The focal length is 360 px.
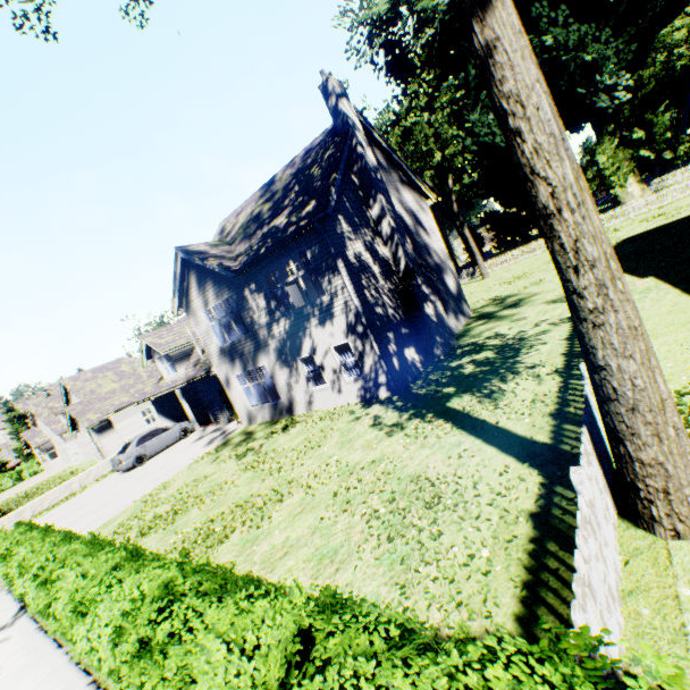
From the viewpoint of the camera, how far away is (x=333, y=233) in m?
12.9

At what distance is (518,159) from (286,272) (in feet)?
48.4

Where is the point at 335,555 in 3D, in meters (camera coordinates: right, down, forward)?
(-0.17, 3.71, 6.40)

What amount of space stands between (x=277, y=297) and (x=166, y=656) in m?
13.1

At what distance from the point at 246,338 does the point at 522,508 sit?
1396 cm

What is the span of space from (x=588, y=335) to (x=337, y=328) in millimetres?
10385

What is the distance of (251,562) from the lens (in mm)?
7332

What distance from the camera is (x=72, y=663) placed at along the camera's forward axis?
6.56 metres

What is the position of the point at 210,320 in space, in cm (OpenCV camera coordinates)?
(-683, -123, 1848)

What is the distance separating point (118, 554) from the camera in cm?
624

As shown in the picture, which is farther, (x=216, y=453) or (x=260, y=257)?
(x=216, y=453)

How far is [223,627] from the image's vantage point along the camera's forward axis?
137 inches

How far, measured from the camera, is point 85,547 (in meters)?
7.31

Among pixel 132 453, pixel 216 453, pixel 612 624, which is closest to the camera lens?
pixel 612 624

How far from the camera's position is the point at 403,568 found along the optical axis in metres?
5.40

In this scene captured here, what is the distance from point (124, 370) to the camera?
34.7m

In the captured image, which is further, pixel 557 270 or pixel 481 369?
pixel 481 369

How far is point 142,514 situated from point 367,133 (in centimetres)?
1821

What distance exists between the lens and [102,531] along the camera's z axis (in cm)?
1327

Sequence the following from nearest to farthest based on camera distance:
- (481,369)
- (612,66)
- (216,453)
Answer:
(481,369), (216,453), (612,66)

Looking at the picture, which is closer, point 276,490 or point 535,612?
point 535,612

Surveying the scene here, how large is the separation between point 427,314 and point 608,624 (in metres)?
12.8

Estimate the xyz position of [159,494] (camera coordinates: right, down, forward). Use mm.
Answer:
(-7443, 5987, 14619)
